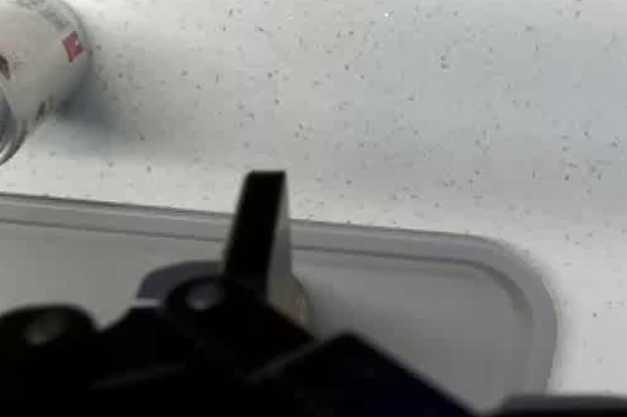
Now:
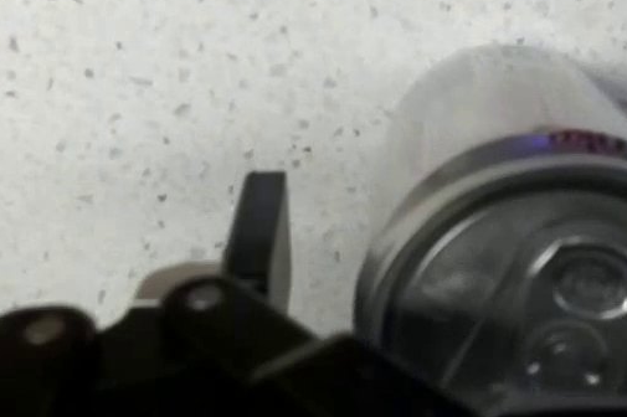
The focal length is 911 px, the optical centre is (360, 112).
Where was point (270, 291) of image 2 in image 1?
on the gripper
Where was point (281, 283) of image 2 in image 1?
on the gripper
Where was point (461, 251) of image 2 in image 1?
out of view
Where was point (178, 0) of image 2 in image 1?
out of view
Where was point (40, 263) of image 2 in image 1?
out of view
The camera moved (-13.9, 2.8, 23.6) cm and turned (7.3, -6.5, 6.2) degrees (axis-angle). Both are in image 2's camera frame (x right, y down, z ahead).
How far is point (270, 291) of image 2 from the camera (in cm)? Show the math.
Same point in image 1: it moves with the camera, so can't triangulate
Depth by eye ≈ 13.1 cm
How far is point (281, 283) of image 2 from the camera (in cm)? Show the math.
Same point in image 1: it moves with the camera, so can't triangulate
Depth by eye ≈ 14.3 cm
